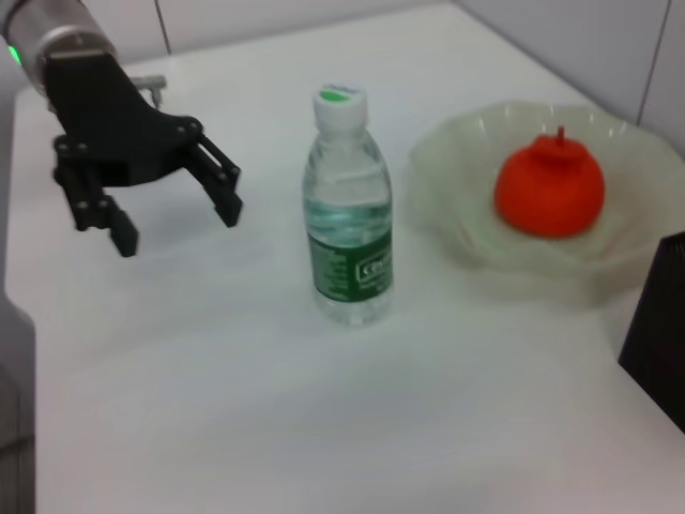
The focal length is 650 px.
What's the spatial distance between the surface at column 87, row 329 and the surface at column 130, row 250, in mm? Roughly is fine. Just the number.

113

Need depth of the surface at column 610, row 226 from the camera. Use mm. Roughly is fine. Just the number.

536

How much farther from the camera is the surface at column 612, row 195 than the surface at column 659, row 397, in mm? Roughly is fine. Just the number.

150

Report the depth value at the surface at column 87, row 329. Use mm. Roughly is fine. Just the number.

498

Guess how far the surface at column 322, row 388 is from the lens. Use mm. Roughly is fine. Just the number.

442

